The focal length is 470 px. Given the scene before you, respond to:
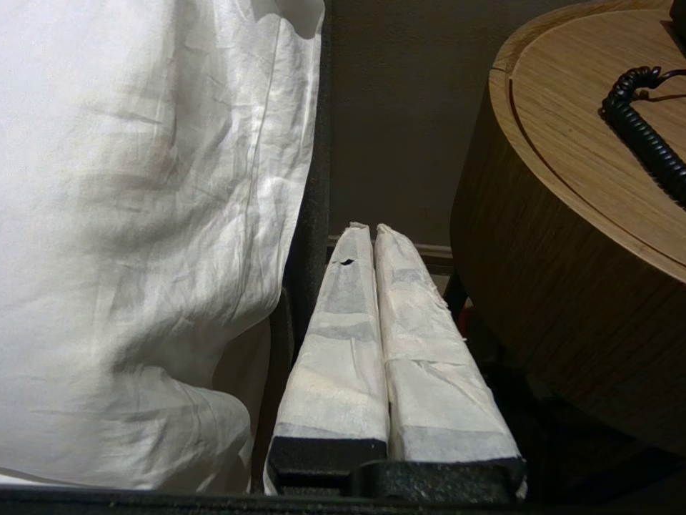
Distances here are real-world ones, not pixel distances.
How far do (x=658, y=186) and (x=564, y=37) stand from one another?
0.191 metres

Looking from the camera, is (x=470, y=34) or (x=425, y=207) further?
(x=425, y=207)

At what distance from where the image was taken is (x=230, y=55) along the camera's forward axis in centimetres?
30.1

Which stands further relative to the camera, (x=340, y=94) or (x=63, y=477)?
(x=340, y=94)

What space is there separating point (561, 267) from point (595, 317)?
3.8 cm

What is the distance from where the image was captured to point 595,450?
2.515 feet

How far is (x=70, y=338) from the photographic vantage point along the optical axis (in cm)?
18.2

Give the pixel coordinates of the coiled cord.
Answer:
(677, 172)

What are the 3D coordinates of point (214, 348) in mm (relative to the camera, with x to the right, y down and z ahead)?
(-72, 52, 266)

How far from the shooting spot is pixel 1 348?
0.175m

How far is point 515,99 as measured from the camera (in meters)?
0.367

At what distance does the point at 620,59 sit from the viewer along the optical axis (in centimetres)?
40.5

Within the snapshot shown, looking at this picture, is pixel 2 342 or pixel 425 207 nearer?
pixel 2 342

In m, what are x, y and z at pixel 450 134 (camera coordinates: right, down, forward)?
(0.167, -0.189, 0.730)

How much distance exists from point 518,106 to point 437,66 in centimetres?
31.9

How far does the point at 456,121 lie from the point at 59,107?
1.971ft

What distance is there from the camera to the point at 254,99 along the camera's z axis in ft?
1.004

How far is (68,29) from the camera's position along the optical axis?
0.224m
